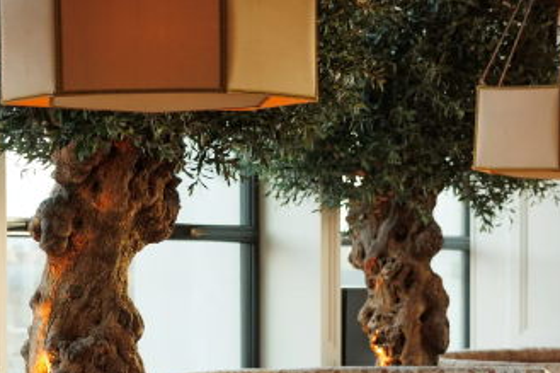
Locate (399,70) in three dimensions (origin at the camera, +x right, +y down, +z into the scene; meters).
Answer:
(0.65, -0.63, 8.92)

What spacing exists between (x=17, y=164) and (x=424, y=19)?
262 centimetres

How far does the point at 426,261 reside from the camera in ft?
31.5

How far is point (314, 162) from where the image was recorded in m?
8.91

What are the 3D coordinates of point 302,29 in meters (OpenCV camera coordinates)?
(0.06, -0.44, 4.63)

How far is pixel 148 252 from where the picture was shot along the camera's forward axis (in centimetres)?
958

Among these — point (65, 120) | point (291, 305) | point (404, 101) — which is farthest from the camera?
point (291, 305)

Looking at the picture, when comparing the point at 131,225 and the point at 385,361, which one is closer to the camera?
the point at 131,225

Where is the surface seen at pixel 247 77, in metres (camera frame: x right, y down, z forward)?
(-0.09, -0.29, 4.42)

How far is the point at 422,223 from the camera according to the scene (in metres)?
9.64

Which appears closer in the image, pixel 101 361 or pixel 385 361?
pixel 101 361

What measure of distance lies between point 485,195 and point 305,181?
4.25 ft

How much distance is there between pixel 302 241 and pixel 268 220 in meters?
0.27

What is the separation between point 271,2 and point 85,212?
247 centimetres

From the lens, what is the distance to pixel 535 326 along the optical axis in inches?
487

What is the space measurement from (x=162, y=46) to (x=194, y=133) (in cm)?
194

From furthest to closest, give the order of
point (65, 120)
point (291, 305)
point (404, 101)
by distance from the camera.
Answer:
point (291, 305) → point (404, 101) → point (65, 120)

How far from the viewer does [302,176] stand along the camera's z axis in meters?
9.02

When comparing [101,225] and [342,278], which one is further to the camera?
[342,278]

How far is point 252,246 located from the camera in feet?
34.4

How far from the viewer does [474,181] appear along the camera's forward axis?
9375mm

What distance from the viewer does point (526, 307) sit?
12.4 m

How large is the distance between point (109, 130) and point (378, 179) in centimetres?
316
